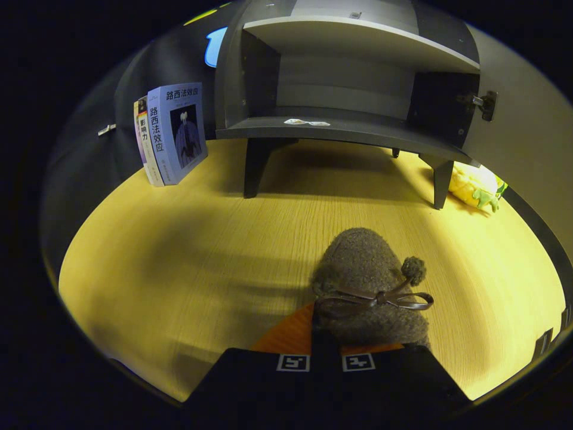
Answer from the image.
### what is distance of the yellow plush toy near 472,187 to the camera
Answer in millimeters. Answer in a sentence.
Along the camera's viewing axis, the yellow plush toy near 472,187 is 254 millimeters out.

### distance from camera to the wooden table near 180,263 (millimeters)? Answer in a sentence.
The wooden table near 180,263 lies at roughly 206 millimeters from the camera.

### Compare the spot at 363,152 with the spot at 447,307: which one is closer to the camera? Answer in a sentence.
Comparing how far the spot at 363,152 and the spot at 447,307 are from the camera, the nearer is the spot at 447,307.

